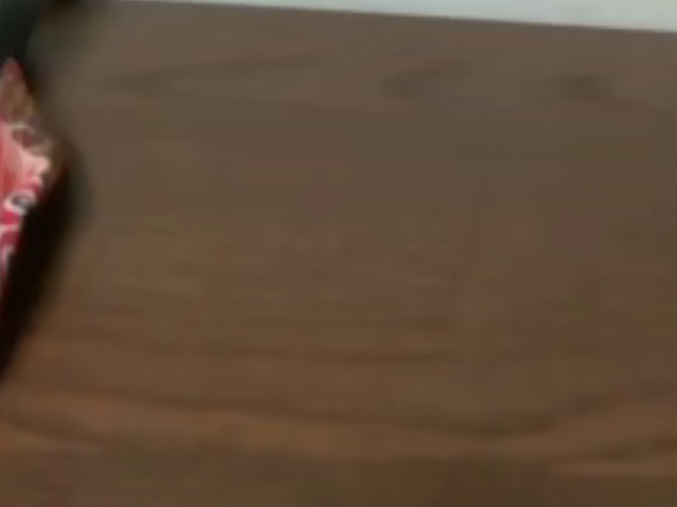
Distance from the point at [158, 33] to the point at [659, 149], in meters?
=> ~0.277 meters.
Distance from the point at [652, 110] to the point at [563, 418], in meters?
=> ~0.234 meters.
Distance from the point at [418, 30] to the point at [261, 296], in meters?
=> ~0.253 meters.
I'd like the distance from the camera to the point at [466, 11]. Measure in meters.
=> ~0.603 meters.
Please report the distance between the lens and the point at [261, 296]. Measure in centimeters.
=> ~39.0 centimeters.
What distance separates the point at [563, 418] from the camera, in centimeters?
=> ~33.9 centimeters.
